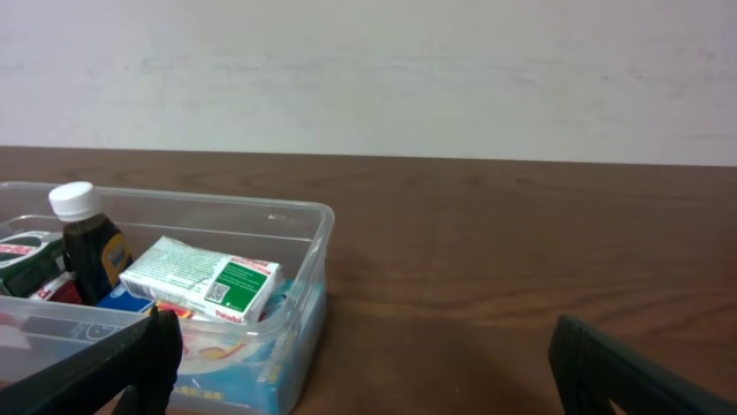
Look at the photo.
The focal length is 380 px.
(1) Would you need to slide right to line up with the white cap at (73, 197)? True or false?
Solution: false
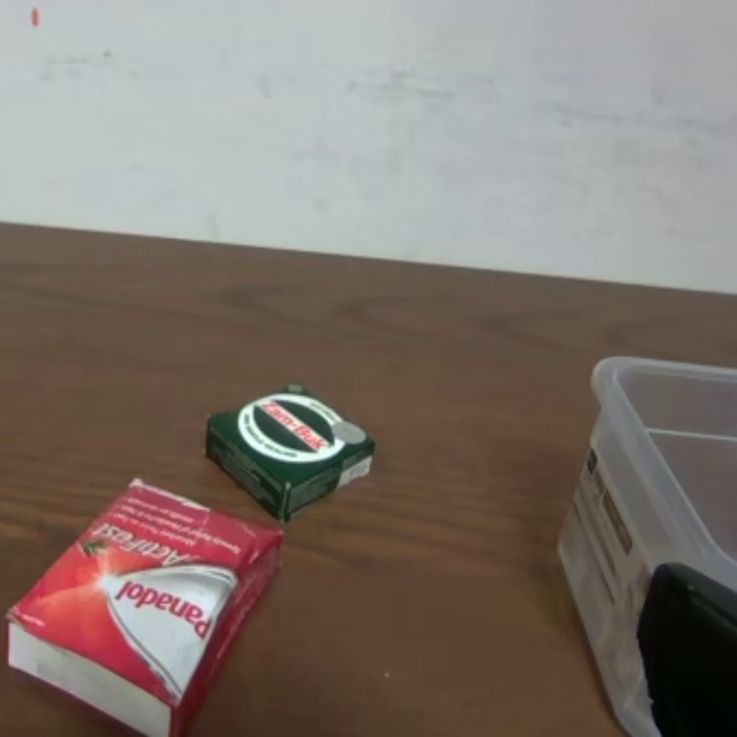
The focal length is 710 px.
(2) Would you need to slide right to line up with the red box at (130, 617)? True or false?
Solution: false
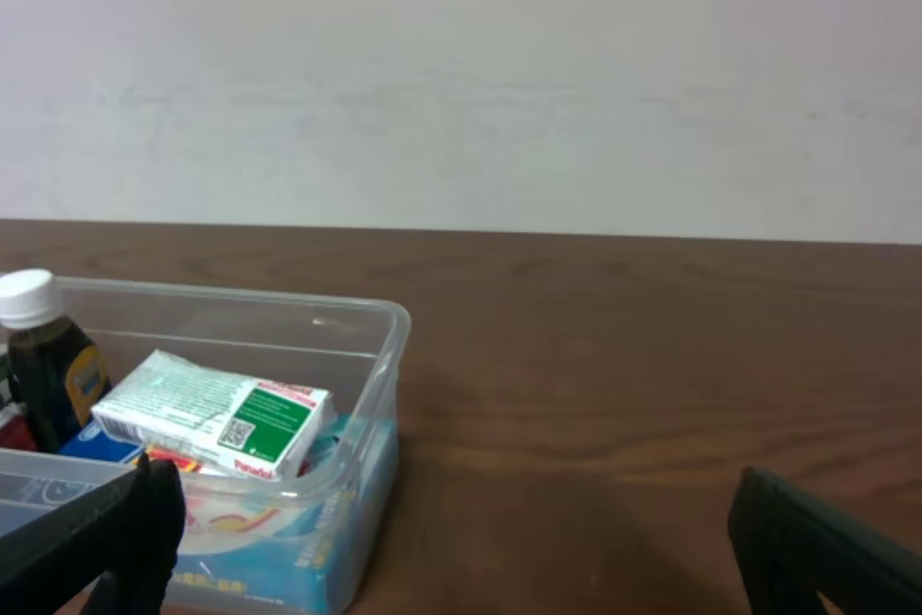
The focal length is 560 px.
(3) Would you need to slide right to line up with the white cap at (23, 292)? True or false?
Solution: false
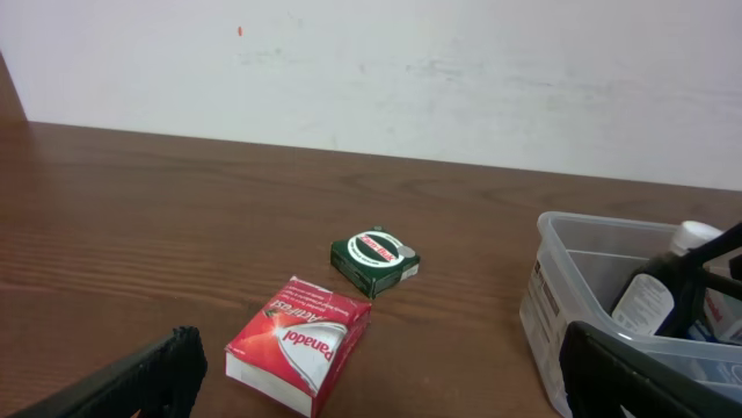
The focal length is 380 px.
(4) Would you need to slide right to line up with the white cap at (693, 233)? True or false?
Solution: true
